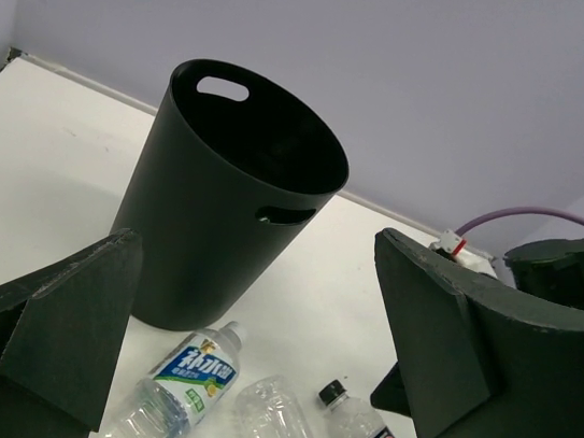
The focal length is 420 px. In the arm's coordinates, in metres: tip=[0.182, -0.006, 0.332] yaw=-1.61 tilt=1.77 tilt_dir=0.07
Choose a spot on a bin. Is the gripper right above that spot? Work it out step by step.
Bin: at (218, 215)
Going straight down, the gripper lands: below the image
Gap right in the image ≈ 0.028 m
Gap up in the image ≈ 0.158 m
Image right, in the arm's axes = (cos(yaw), sin(yaw)) = (cos(-1.61), sin(-1.61)) = (-0.039, -0.999)
Image up, in the arm's axes = (-sin(yaw), cos(yaw)) = (0.999, -0.039)
Move = gap right · image right + gap up · image up = 0.028 · (-0.039, -0.999) + 0.158 · (0.999, -0.039) = (0.157, -0.034) m
Target = tip + move = (0.182, -0.006) + (0.157, -0.034) = (0.339, -0.040) m
Distance to move = √(0.157² + (-0.034)²) = 0.161 m
Lined up (within 0.02 m)? 0.161 ≥ 0.02, so no
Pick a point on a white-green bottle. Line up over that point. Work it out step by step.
White-green bottle: at (181, 383)
Going straight down, the gripper lands: below the image
Gap right in the image ≈ 0.060 m
Gap up in the image ≈ 0.081 m
Image right, in the arm's axes = (cos(yaw), sin(yaw)) = (cos(-1.61), sin(-1.61)) = (-0.039, -0.999)
Image up, in the arm's axes = (-sin(yaw), cos(yaw)) = (0.999, -0.039)
Move = gap right · image right + gap up · image up = 0.060 · (-0.039, -0.999) + 0.081 · (0.999, -0.039) = (0.079, -0.063) m
Target = tip + move = (0.182, -0.006) + (0.079, -0.063) = (0.261, -0.069) m
Distance to move = √(0.079² + (-0.063)²) = 0.101 m
Lined up before moving (within 0.02 m)? 0.101 ≥ 0.02, so no
